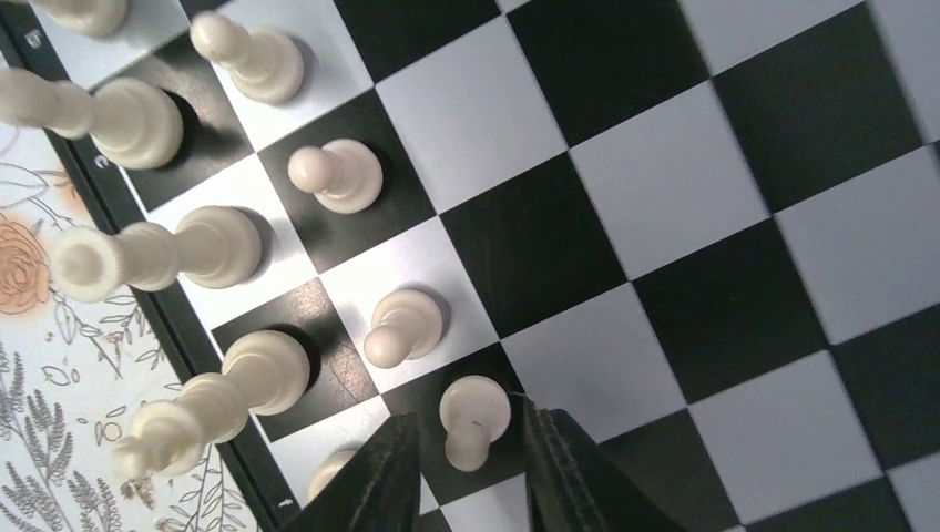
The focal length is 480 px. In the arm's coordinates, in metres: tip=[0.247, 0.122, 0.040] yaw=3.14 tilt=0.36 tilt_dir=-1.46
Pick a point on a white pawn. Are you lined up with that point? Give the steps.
White pawn: at (474, 413)
Spot straight below the gripper: (481, 439)
Offset right in the image ≈ -0.002 m
Offset up in the image ≈ 0.002 m
Image right, in the arm's axes = (cos(yaw), sin(yaw)) = (cos(3.14), sin(3.14)) = (-1.000, 0.002)
Image up, in the arm's axes = (-sin(yaw), cos(yaw)) = (-0.002, -1.000)
Move = offset right × image right + offset up × image up = -0.002 × (-1.000, 0.002) + 0.002 × (-0.002, -1.000) = (0.002, -0.002) m
Goal = tip + move = (0.247, 0.122) + (0.002, -0.002) = (0.249, 0.120) m
Distance to move = √(0.002² + (-0.002)²) = 0.003 m
Lined up (within 0.02 m)? 0.003 < 0.02, so yes
